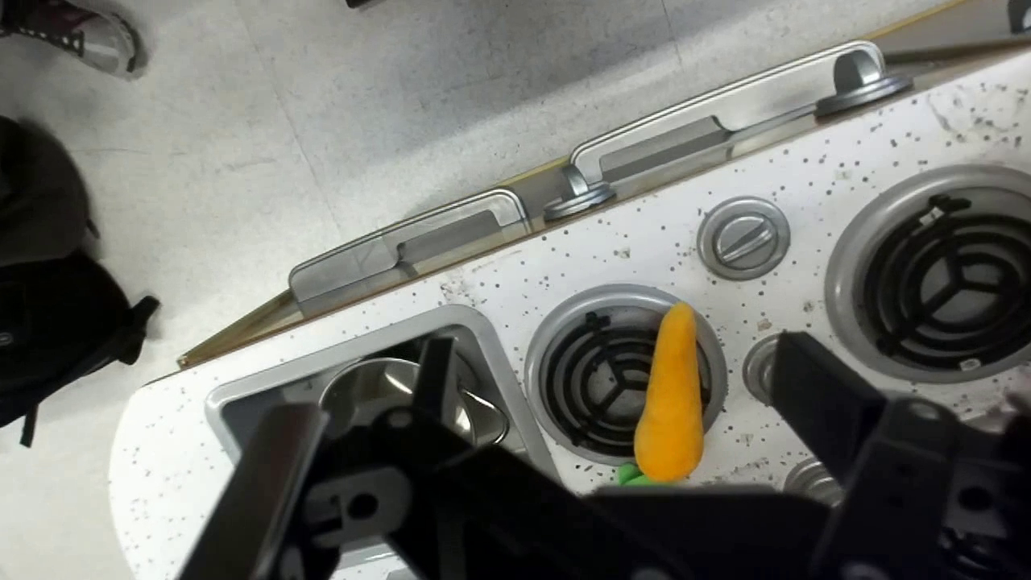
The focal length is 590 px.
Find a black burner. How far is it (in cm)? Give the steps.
Pixel: (946, 283)
Edges: (945, 195), (945, 370)
Apparent size = 370 - 195 = 175 px
Actual size ≈ 10.7 cm
Distance from the camera = focal length * actual size / apparent size = 590 * 10.7 / 175 = 36.1 cm
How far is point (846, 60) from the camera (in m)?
0.375
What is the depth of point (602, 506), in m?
0.094
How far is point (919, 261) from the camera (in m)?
0.348
